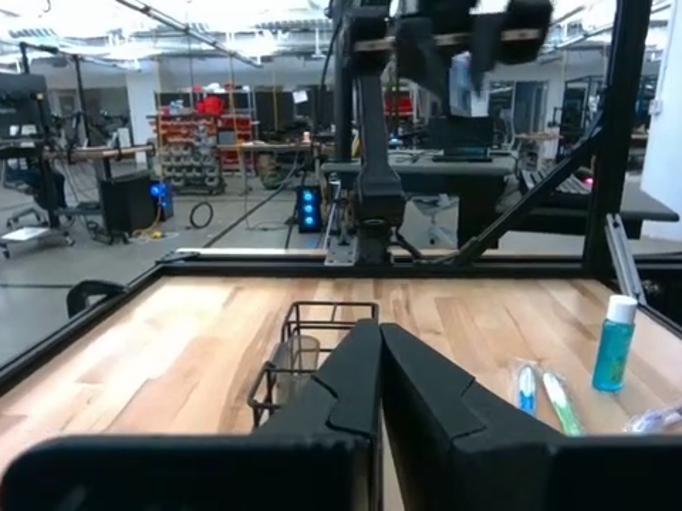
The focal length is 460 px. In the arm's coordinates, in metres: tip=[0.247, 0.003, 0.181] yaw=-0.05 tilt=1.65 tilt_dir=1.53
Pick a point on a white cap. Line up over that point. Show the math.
White cap: pixel (621, 305)
Spot straight below the gripper: below the picture
Gap right in the picture ≈ 0.254 m
Gap up in the picture ≈ 0.303 m
Picture right, in the arm's axes = (cos(yaw), sin(yaw)) = (cos(-0.05), sin(-0.05)) = (0.999, -0.050)
Picture up, in the arm's axes = (-sin(yaw), cos(yaw)) = (0.050, 0.999)
Move = gap right · picture right + gap up · picture up = 0.254 · (0.999, -0.050) + 0.303 · (0.050, 0.999) = (0.269, 0.290) m
Goal = tip + move = (0.247, 0.003) + (0.269, 0.290) = (0.516, 0.293) m
Length of the move = √(0.269² + 0.290²) = 0.396 m
Lined up already (within 0.02 m)? 0.396 ≥ 0.02, so no
